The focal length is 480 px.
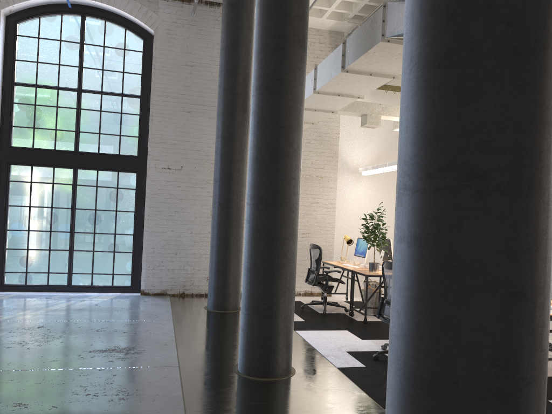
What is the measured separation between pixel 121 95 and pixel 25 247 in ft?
10.5

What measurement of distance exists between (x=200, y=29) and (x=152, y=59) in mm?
1047

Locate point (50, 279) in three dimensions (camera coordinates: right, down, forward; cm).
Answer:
(-399, 115, 847)

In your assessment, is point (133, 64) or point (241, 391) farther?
point (133, 64)

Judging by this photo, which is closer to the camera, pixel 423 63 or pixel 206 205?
pixel 423 63

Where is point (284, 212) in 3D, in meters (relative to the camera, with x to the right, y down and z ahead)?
(0.08, -0.02, 4.49)

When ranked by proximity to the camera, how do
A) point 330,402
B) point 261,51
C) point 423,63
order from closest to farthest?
point 423,63
point 330,402
point 261,51

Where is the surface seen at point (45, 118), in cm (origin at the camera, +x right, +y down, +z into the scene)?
(-408, -169, 844)

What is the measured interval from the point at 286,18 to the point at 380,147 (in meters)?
5.54

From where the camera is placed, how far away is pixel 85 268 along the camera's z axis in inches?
339

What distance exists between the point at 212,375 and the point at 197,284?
14.4 ft

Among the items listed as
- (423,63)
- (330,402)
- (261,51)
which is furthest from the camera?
(261,51)

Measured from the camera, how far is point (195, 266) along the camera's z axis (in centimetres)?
876

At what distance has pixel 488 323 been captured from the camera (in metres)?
1.47

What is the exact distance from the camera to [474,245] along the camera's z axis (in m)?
1.48

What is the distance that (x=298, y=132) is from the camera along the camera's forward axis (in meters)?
4.58

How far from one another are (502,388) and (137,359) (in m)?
4.10

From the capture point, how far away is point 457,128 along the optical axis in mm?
1509

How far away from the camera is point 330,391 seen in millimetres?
4222

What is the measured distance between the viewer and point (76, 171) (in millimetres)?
8545

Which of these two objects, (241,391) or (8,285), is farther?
(8,285)

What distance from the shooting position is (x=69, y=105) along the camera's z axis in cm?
853

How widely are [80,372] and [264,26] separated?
365cm
